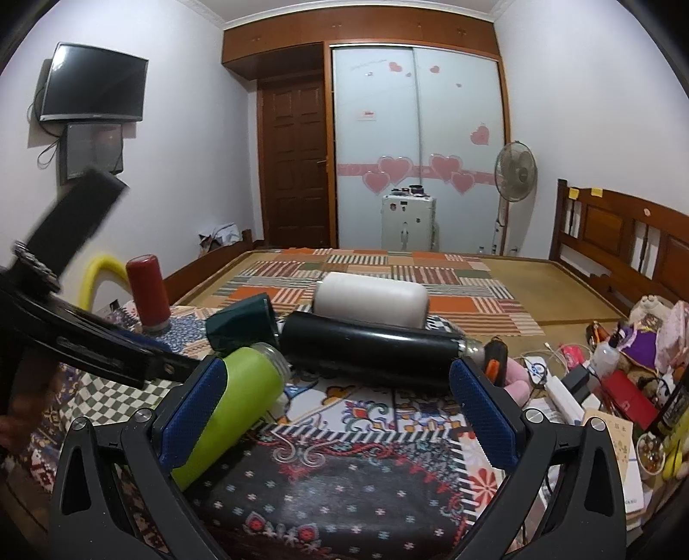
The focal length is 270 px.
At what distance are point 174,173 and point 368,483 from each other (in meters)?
1.98

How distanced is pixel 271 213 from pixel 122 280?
1936 mm

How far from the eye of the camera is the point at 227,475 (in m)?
0.15

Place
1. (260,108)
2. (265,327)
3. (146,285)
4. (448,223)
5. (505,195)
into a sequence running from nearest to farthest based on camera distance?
(265,327) < (146,285) < (505,195) < (448,223) < (260,108)

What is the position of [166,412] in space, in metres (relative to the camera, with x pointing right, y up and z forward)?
(-0.056, -0.042, 0.067)

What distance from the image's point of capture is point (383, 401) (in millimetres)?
241

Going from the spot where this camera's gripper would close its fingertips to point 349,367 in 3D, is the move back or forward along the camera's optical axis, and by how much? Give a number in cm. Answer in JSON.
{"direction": "forward", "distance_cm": 12.1}

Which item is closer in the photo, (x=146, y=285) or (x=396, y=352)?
(x=396, y=352)

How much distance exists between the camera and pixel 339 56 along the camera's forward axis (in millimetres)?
1607

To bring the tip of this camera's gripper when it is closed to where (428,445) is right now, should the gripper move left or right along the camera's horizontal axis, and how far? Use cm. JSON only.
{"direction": "right", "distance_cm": 7.5}

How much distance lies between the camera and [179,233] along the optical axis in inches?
63.93

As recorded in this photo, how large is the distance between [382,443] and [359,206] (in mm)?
2079

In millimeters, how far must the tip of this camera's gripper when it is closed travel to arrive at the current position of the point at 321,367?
143

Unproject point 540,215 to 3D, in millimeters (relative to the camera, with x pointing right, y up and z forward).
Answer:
(1402, 482, 1395)

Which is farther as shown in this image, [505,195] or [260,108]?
[260,108]

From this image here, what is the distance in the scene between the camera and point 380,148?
1.90 meters

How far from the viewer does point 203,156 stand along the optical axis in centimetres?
177.9

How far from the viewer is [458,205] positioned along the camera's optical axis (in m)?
1.96

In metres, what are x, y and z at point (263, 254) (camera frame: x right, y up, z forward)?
(-0.395, 0.166, 1.397)

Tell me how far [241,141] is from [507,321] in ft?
9.04

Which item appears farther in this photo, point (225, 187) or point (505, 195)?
point (225, 187)

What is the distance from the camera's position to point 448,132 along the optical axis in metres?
1.74

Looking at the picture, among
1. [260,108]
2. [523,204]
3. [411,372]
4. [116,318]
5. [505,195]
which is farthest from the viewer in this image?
[260,108]

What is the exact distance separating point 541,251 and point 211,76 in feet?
9.70

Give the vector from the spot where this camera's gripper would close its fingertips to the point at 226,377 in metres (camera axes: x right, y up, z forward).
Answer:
(-0.051, -0.005, -0.020)

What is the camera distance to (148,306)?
0.34 metres

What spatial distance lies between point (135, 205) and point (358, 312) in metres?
1.56
